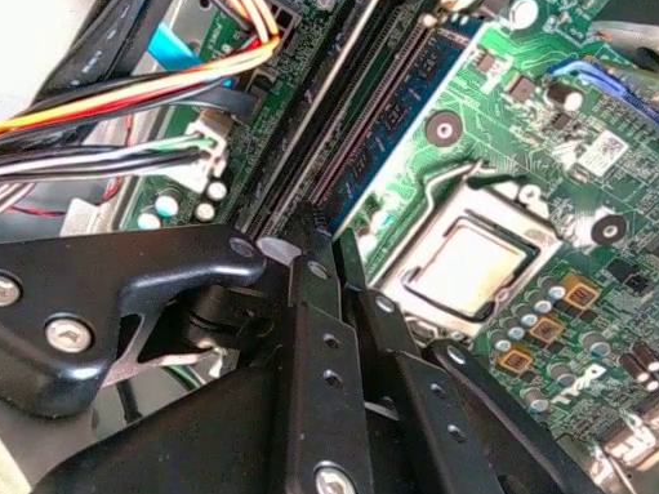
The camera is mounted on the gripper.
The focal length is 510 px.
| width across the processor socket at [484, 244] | 6.1 cm |
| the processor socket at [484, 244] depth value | 18.3 cm |
